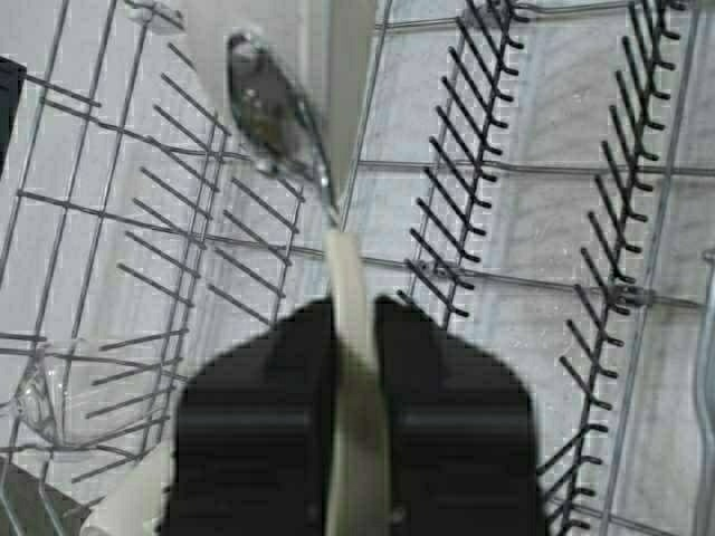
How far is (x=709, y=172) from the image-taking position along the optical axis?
413 mm

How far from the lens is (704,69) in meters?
0.429

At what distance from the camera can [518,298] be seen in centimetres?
47.8

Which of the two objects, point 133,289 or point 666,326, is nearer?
point 666,326

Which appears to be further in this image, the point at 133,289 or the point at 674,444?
the point at 133,289

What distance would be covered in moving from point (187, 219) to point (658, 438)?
16.60 inches

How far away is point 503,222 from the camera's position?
0.492 metres

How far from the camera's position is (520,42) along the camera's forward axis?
0.491 meters

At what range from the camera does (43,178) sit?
0.794 meters

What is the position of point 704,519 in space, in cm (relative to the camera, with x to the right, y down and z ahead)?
(18.7, 12.5, 39.9)

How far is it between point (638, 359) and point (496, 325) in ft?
0.302

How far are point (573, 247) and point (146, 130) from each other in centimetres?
42.6

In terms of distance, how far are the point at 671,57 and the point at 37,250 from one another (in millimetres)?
644

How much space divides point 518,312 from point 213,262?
0.912ft

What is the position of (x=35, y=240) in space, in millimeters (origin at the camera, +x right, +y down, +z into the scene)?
(-348, -53, 798)

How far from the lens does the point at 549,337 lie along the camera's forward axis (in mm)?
464

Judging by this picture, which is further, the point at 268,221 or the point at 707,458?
the point at 268,221

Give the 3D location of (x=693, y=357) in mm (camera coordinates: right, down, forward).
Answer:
(189, 39, 415)

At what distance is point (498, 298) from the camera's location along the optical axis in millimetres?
486

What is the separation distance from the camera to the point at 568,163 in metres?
0.470

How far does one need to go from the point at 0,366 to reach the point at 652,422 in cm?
64.9
